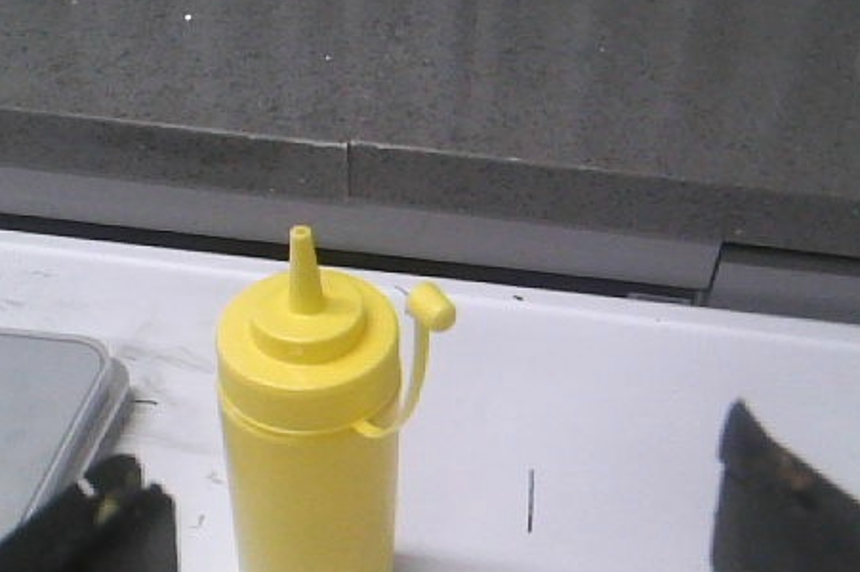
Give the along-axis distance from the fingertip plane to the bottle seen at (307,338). It's 16.4 cm.
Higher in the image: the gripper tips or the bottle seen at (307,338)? In the image, the bottle seen at (307,338) appears higher than the gripper tips.
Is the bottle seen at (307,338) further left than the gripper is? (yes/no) Yes
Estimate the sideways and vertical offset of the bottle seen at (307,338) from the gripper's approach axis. Shift 3.8 cm to the left and 5.4 cm down.
